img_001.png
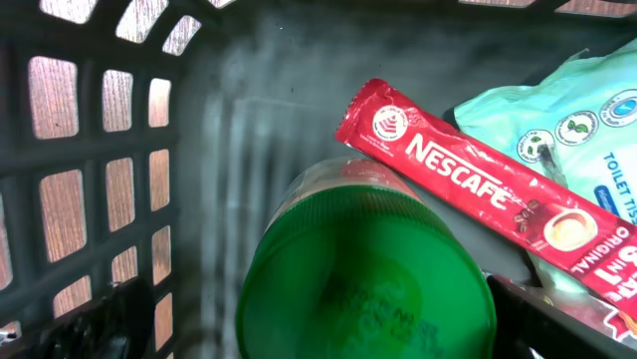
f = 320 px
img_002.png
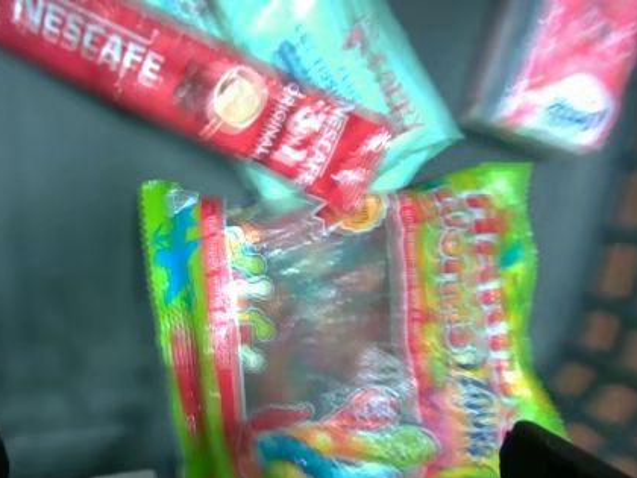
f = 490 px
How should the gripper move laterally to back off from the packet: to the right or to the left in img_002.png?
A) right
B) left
B) left
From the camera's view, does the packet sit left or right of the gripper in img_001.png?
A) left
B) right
B) right
